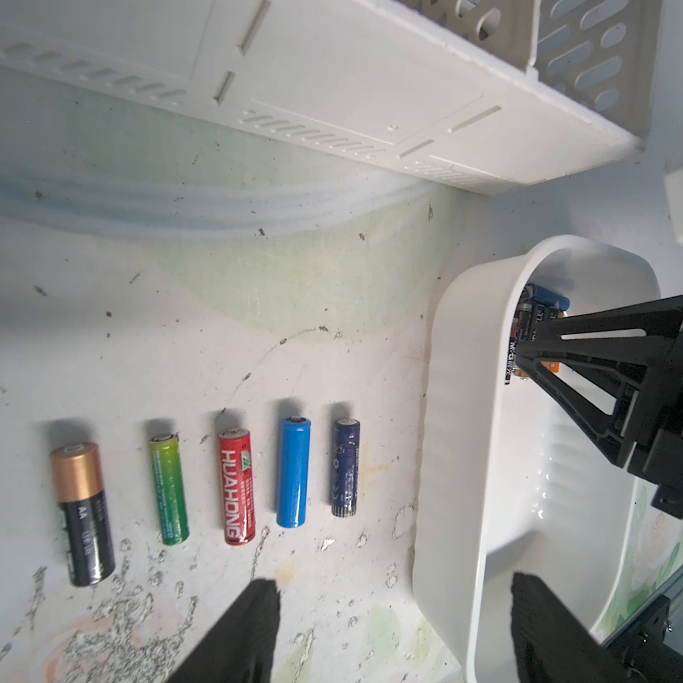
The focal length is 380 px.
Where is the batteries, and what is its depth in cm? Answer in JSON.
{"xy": [236, 486], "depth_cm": 16.6}
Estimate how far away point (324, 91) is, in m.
0.124
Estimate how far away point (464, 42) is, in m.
0.104
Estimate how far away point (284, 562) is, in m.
0.199
